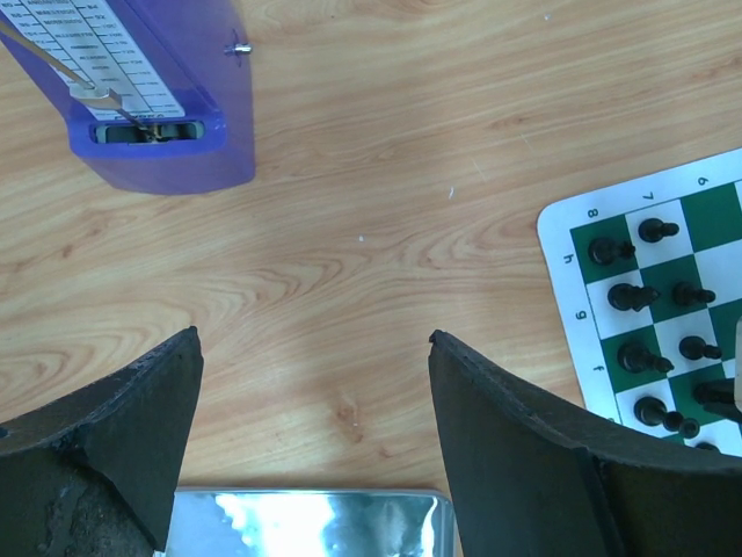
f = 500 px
Right now, the board seen at (728, 196) is 0.324 m from the gripper tips.
To center on the black pawn seen at (653, 229), the arm must translate right.
